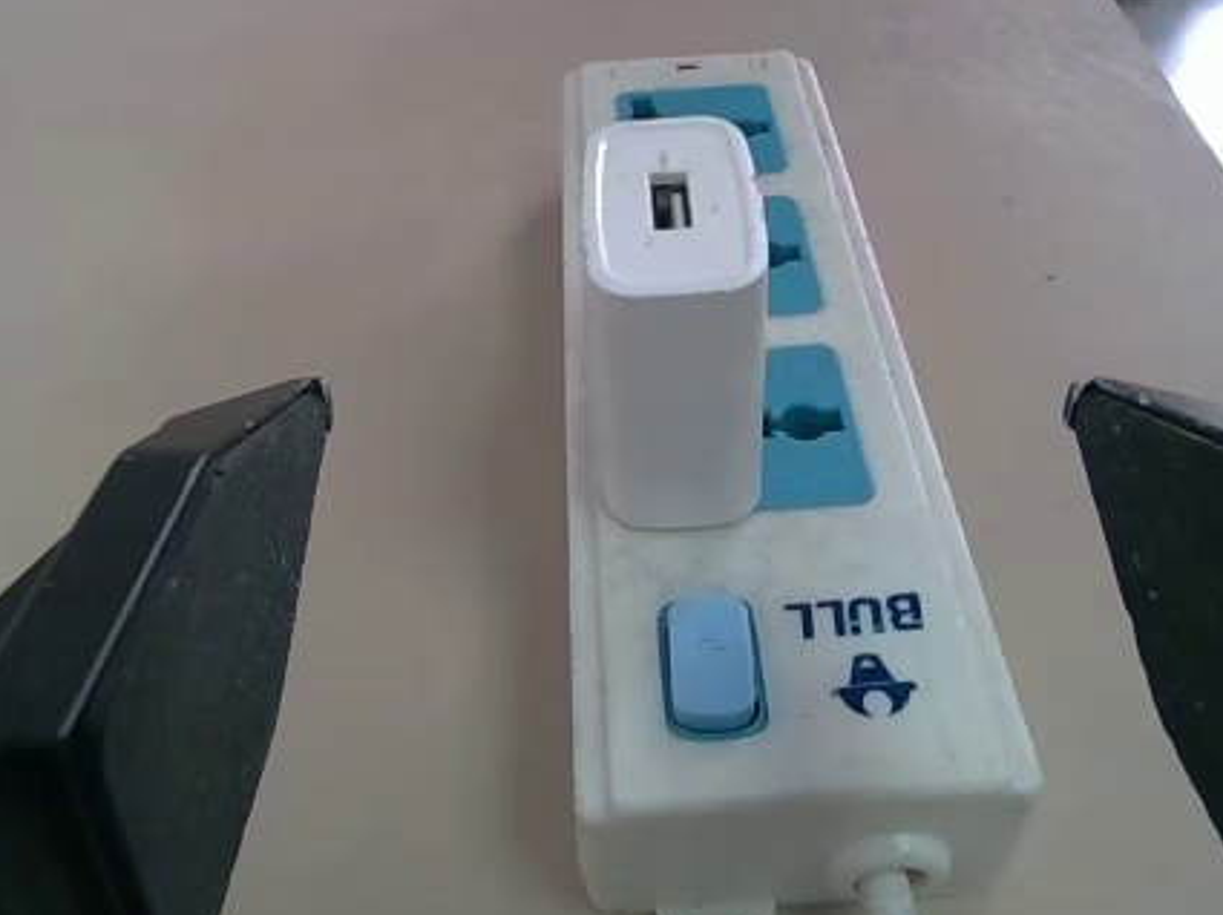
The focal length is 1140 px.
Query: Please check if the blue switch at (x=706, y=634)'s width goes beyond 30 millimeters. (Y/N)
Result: N
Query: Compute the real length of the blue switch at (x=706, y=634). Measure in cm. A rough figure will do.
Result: It's about 2 centimeters long.
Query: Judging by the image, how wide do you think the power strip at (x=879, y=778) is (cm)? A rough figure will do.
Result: Just about 6 centimeters.
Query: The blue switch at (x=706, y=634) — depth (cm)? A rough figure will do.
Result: Roughly 15 centimeters from the viewpoint.
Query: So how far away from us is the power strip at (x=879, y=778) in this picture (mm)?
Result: 138 millimeters, roughly.
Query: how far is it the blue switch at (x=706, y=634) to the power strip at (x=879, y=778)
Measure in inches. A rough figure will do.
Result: Around 1 inch, point to point.
